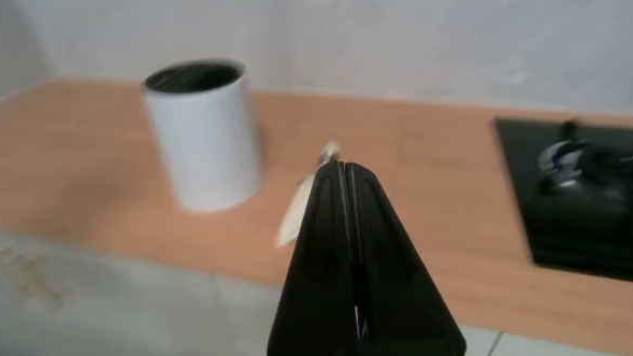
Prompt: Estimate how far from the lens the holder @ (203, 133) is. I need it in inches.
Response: I'd estimate 18.1 inches.

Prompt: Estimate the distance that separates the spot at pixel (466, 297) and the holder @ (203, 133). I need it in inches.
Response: 14.8 inches or so.

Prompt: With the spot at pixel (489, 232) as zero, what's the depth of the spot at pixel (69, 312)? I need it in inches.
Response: Approximately 11.0 inches.

